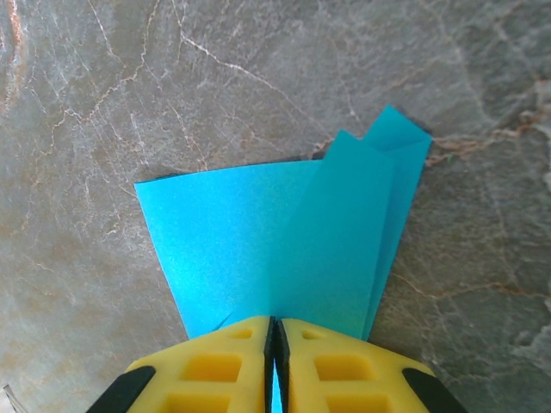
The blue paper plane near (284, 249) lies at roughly 8 centimeters from the camera.
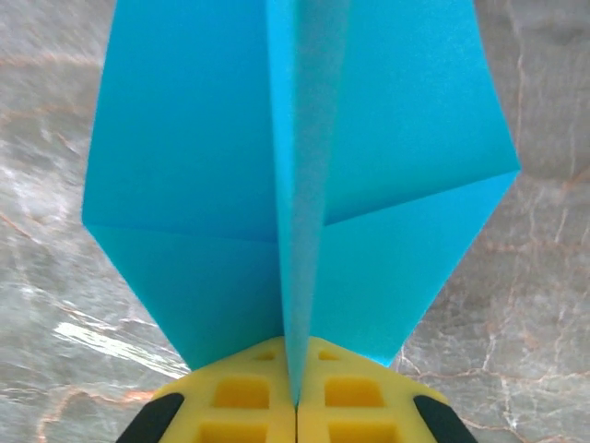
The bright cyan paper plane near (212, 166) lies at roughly 6 centimeters from the camera.
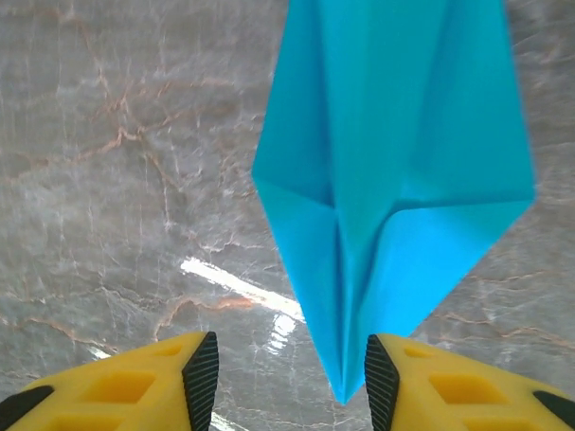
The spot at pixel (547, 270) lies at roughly 15 centimeters from the camera.
